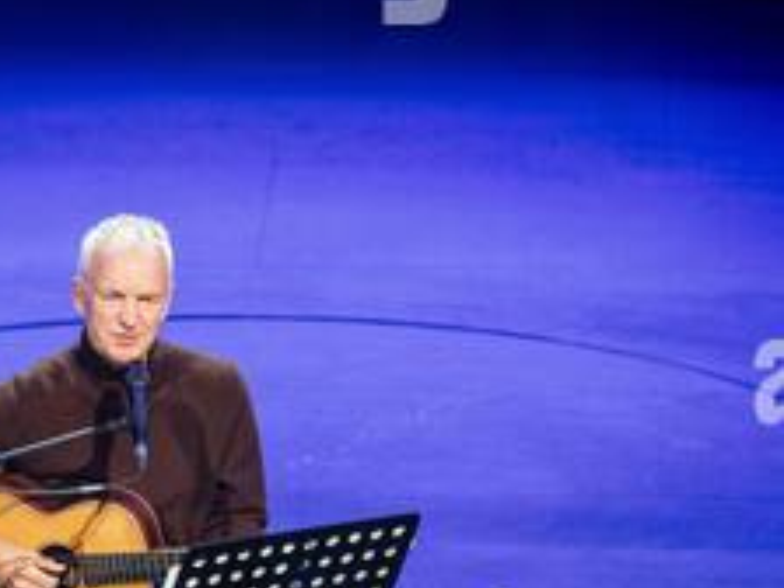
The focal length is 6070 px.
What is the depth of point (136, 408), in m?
11.284
